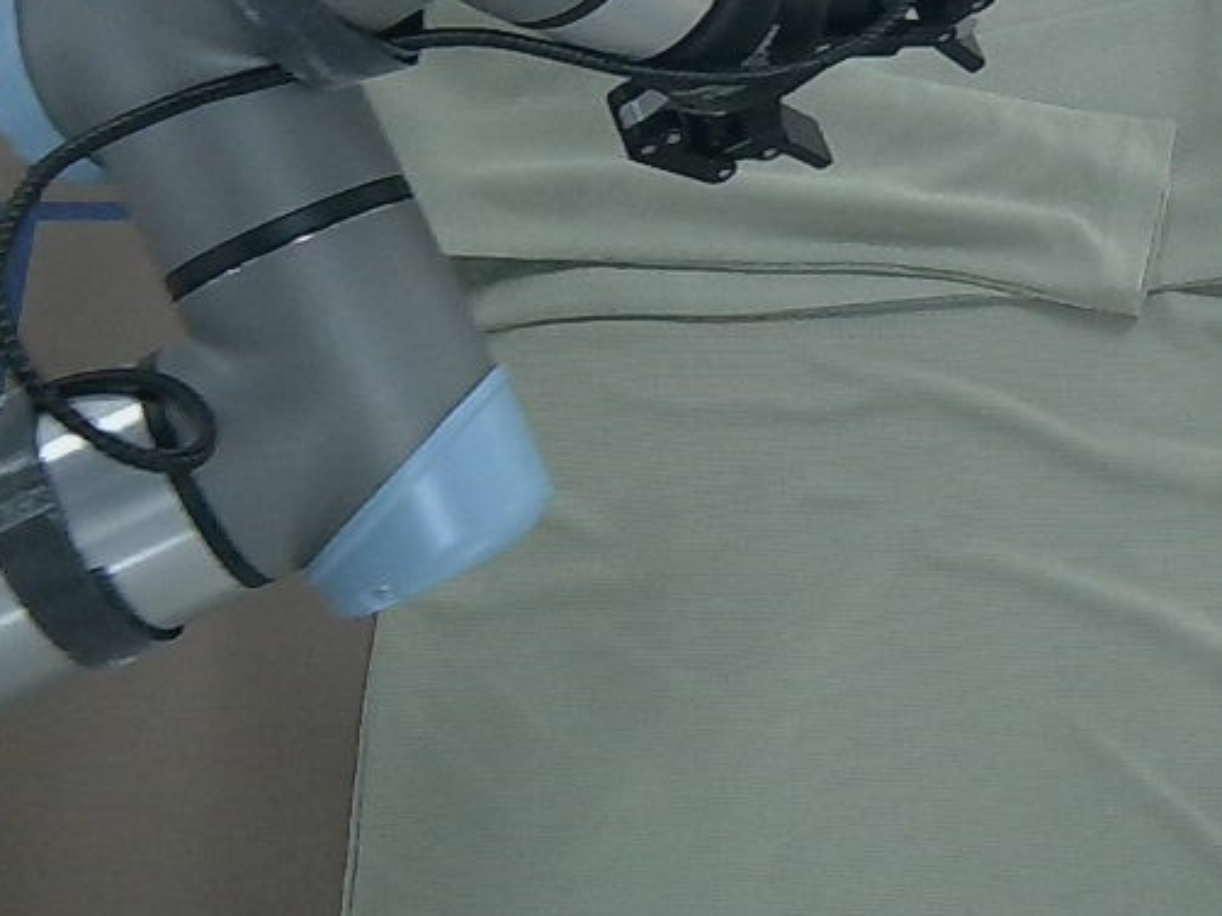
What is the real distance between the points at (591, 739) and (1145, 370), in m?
0.331
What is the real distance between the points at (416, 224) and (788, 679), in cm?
38.0
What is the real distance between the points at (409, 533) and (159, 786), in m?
0.396
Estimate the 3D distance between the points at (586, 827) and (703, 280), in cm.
27.9
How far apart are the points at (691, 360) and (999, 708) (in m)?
0.232
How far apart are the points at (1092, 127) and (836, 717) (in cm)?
34.1
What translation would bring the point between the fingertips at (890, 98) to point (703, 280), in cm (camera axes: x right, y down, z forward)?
-9.0, 5.9, 18.9
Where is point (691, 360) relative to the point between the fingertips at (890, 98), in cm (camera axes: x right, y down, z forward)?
-9.5, 10.0, 17.6
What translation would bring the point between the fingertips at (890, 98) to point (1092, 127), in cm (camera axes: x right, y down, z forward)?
11.4, -2.5, 21.5
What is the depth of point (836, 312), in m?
0.874
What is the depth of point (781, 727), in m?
0.798
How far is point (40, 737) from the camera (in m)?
0.795
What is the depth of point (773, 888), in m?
0.776
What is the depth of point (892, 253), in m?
0.884
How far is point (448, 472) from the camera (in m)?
0.477
